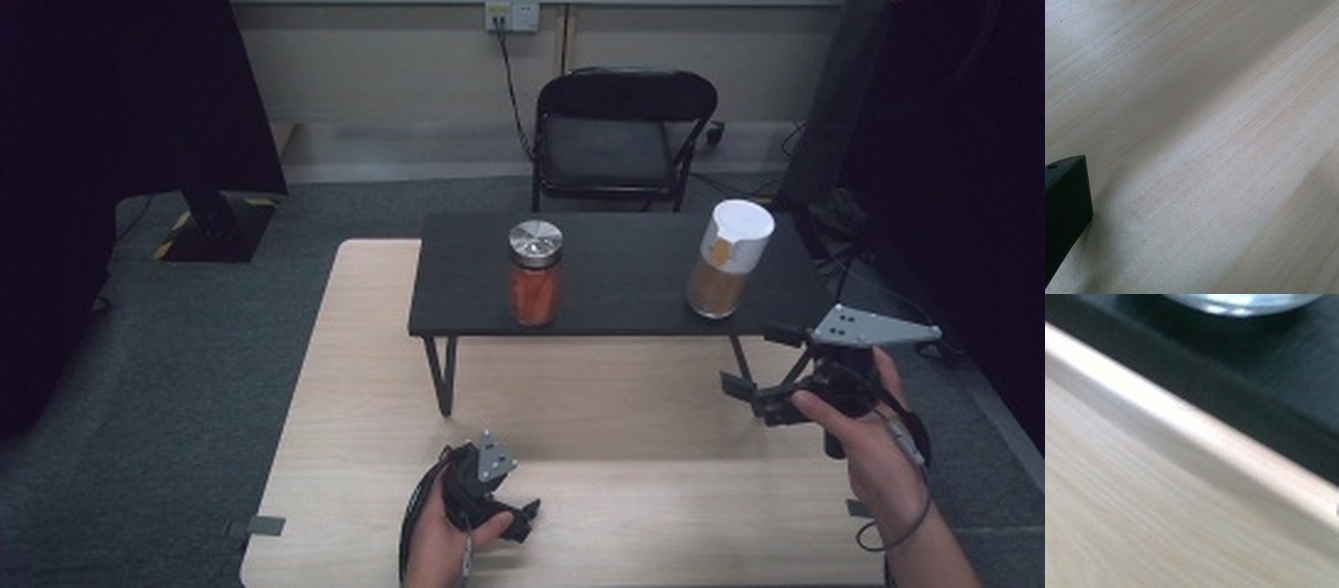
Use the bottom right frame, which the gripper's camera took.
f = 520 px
Measure the straight-line distance from pixel 1182,321 to pixel 1256,359. Report lengths in mm. Just the number.
Answer:
20
Depth comparison between pixel 1179,412 and pixel 1069,481: which is farther?
Answer:
pixel 1179,412
How far is pixel 1179,412 away from pixel 1189,364 in mm? Just the number.
Answer:
277
hey which is further back, pixel 1208,467 or pixel 1256,359
Answer:
pixel 1208,467
